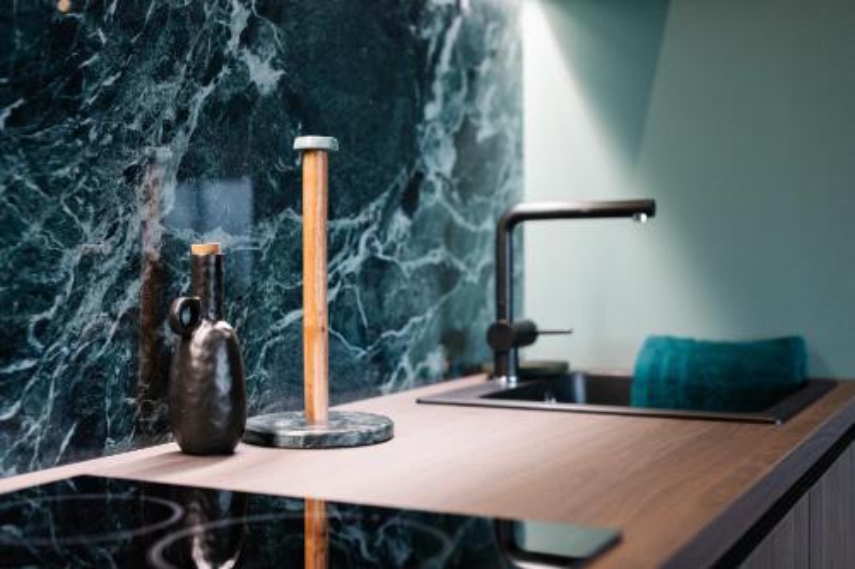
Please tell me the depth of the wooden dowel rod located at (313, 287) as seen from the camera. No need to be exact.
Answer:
~1.8 m
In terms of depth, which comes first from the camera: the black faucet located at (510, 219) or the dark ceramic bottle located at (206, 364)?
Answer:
the dark ceramic bottle
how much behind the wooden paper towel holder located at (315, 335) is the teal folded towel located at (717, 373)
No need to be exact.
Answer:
~0.5 m
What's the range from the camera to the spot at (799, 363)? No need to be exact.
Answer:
~2.3 m
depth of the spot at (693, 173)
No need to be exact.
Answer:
~2.4 m
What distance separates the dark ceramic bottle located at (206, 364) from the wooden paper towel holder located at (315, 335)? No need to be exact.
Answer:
~0.2 m
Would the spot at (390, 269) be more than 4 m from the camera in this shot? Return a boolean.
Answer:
false
